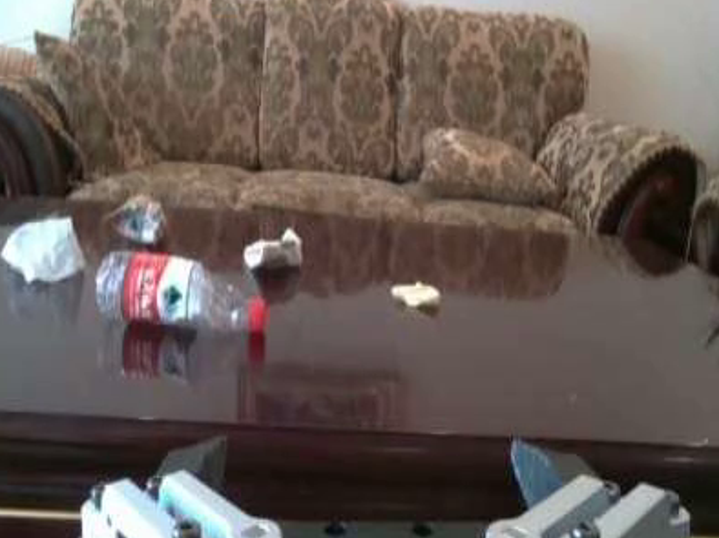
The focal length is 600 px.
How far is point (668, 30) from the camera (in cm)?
257.1
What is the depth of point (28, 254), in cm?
87.7
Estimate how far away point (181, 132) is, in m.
2.270
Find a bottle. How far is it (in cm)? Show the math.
Pixel: (143, 287)
Edges: (97, 281), (266, 302)
Apparent size = sqrt((266 - 97)**2 + (302 - 281)**2) = 170 px
Actual size ~ 21.4 cm
Depth = focal length * actual size / apparent size = 600 * 21.4 / 170 = 75.5 cm
